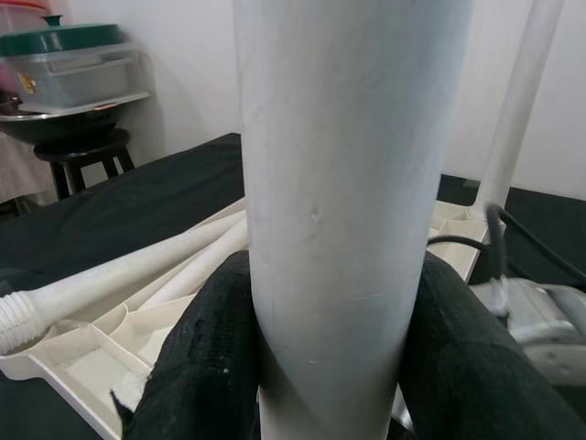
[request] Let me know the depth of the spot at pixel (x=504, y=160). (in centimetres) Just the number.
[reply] 45.5
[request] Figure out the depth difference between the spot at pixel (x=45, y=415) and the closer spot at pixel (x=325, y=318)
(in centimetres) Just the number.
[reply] 21.3
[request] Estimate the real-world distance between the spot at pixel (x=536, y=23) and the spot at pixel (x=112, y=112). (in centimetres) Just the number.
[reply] 87.3
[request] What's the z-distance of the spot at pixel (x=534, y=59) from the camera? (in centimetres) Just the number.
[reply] 39.9
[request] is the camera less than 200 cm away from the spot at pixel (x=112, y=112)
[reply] yes
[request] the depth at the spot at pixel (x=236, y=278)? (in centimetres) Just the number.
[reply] 7.4
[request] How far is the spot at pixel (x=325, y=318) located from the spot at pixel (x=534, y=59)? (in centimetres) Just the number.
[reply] 46.0
